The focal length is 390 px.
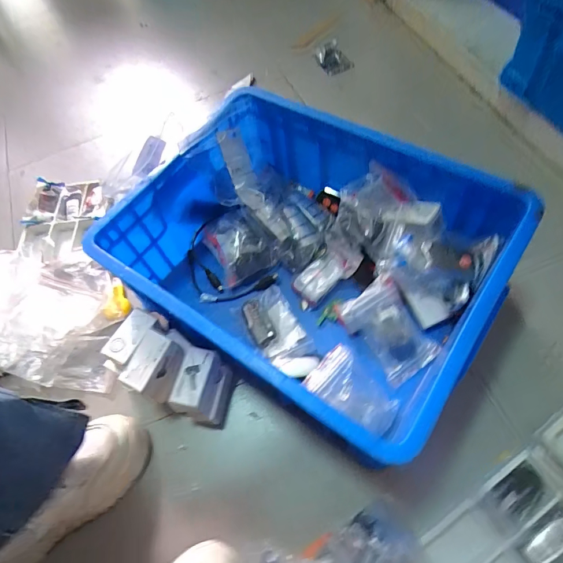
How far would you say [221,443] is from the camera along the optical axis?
507 millimetres

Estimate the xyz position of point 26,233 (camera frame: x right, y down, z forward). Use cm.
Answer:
(-43.7, -8.3, 67.8)

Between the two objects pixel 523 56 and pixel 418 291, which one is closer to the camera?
pixel 418 291

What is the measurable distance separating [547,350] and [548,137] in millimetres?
333

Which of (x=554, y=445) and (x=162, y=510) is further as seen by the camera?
(x=162, y=510)

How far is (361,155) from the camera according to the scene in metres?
0.518

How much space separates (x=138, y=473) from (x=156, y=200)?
1.149 feet

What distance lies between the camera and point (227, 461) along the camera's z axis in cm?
49.7

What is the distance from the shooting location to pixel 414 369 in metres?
0.495

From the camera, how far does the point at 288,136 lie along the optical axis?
1.882ft

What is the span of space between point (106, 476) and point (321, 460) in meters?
0.250

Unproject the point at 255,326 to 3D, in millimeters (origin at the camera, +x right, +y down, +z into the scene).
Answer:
(-36, 61, 541)

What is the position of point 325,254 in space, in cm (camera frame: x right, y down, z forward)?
(6.3, -3.9, 55.9)

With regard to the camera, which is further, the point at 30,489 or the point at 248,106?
the point at 248,106

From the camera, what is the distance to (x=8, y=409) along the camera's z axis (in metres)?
0.331

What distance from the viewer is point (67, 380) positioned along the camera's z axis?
0.559 metres

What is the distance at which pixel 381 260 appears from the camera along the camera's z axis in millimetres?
523

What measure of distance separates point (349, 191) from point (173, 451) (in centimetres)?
43.0

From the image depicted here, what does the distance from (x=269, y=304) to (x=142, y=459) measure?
0.254m

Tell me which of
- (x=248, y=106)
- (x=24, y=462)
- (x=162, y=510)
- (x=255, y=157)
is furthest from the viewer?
(x=255, y=157)

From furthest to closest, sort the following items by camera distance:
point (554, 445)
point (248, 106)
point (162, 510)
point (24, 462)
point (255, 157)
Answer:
point (255, 157)
point (248, 106)
point (162, 510)
point (554, 445)
point (24, 462)

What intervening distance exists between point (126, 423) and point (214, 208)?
0.337 meters

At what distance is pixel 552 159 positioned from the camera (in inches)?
23.18
